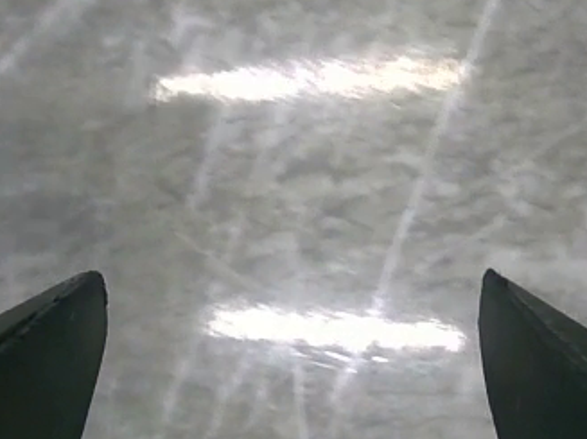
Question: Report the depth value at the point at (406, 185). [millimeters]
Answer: 313 millimeters

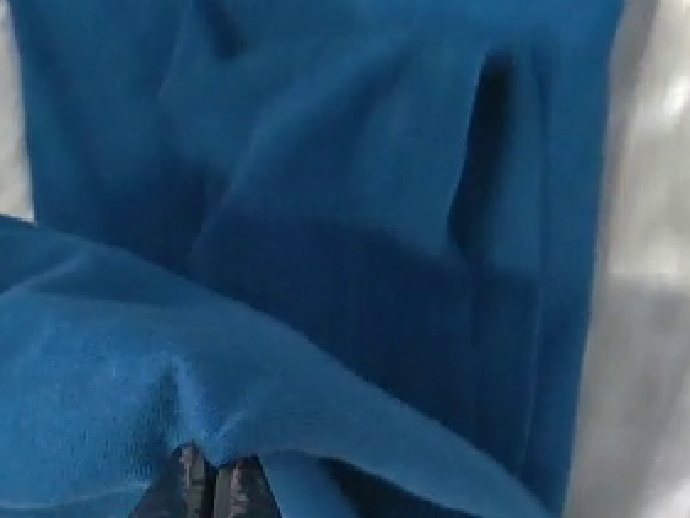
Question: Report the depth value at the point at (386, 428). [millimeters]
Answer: 173 millimeters

